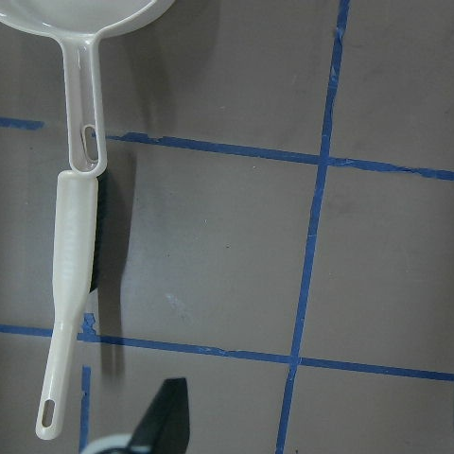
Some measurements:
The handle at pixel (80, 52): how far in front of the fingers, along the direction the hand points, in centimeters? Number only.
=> 23.7
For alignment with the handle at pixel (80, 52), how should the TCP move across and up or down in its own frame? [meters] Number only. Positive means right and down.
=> -0.191, -0.186
